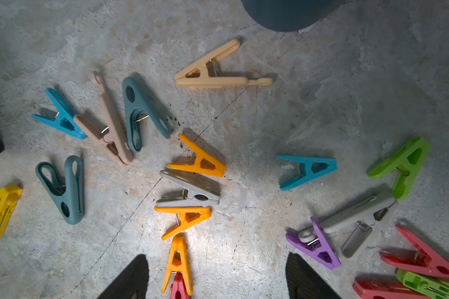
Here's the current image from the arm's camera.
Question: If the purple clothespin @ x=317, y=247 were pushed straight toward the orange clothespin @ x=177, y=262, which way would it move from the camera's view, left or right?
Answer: left

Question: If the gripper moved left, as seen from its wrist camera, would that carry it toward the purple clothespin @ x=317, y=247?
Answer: no

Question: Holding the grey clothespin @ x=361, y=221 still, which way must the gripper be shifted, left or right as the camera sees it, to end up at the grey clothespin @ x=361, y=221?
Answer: right

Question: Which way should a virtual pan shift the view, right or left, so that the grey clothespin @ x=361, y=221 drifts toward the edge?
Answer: left

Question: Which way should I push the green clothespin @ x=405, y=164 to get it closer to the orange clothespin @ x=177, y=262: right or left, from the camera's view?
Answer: left

